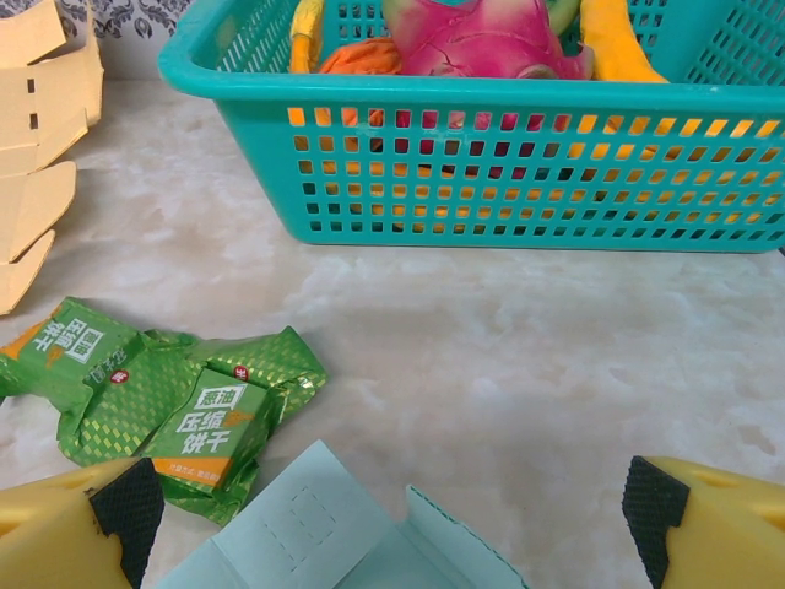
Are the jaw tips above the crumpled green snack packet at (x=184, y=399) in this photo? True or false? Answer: false
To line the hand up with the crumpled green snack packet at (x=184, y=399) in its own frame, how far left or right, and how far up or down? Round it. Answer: left 8 cm, down 4 cm
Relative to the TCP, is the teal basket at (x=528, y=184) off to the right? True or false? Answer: true
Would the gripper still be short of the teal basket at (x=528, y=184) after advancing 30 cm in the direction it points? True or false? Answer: false
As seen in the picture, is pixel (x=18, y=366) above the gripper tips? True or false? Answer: true
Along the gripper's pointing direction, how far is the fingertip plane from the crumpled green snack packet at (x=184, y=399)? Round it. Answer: roughly 8 cm
